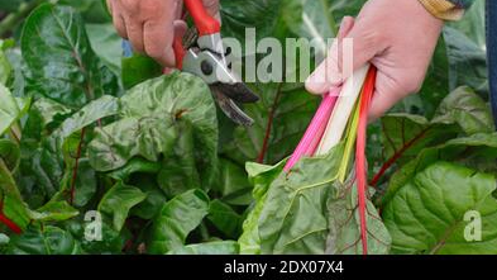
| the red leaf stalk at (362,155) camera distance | 148 cm |
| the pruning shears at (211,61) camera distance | 154 cm |
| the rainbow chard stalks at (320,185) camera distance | 145 cm |
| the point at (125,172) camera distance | 158 cm |
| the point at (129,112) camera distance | 162 cm |
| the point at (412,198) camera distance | 156 cm |
